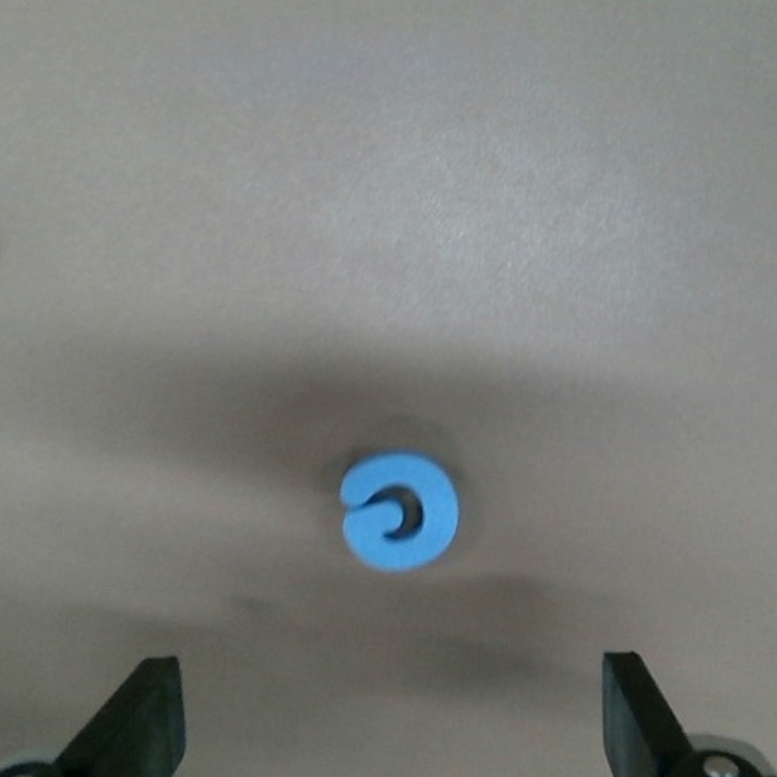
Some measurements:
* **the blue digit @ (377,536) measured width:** 3.2 centimetres
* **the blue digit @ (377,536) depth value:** 20.3 centimetres
